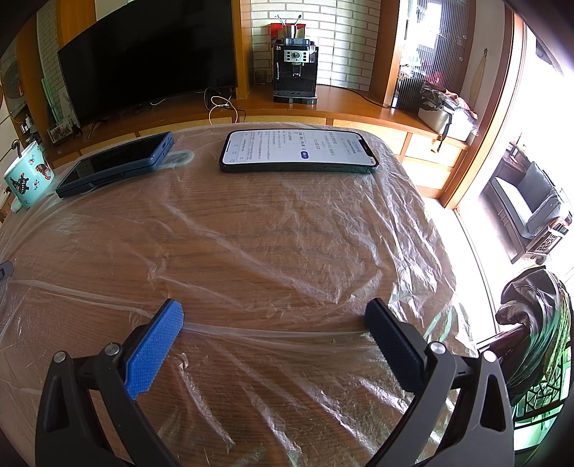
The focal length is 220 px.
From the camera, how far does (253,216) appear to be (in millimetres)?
146

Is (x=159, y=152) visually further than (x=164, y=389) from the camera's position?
Yes

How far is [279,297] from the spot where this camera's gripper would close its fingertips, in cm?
1.7

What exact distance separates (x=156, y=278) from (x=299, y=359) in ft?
0.307

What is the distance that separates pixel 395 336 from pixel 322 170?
13.8cm

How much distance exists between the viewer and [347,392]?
0.272 ft

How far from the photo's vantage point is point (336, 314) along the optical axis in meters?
0.107

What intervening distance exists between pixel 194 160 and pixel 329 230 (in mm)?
139

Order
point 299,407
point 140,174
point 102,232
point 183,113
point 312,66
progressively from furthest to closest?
point 183,113
point 312,66
point 140,174
point 102,232
point 299,407

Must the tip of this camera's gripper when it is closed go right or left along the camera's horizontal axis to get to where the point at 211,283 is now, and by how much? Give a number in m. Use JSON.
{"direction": "left", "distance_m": 0.038}

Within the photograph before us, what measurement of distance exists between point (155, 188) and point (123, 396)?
16.6 centimetres

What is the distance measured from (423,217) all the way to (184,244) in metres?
0.177

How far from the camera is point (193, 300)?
0.365ft

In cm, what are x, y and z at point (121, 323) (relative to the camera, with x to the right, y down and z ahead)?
(-9.2, 4.9, 10.0)

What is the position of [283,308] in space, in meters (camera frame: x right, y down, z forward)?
(0.004, 0.034, 0.110)

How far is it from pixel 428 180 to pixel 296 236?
1.475m

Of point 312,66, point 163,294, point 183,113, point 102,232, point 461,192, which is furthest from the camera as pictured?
point 461,192

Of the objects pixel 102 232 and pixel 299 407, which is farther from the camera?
pixel 102 232

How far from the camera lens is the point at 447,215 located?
118.6cm

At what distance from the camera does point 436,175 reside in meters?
1.108

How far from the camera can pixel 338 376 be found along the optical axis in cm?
8.8

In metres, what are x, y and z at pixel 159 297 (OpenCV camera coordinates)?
(-0.067, 0.032, 0.111)

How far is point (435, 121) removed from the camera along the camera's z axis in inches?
32.85

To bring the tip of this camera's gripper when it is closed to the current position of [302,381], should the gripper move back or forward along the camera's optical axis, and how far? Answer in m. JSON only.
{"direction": "back", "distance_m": 0.041}

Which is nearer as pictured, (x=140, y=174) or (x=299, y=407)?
(x=299, y=407)

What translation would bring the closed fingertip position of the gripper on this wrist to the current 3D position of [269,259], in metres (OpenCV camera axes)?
(-0.005, -0.026, -0.002)

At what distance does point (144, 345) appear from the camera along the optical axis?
6.7 centimetres
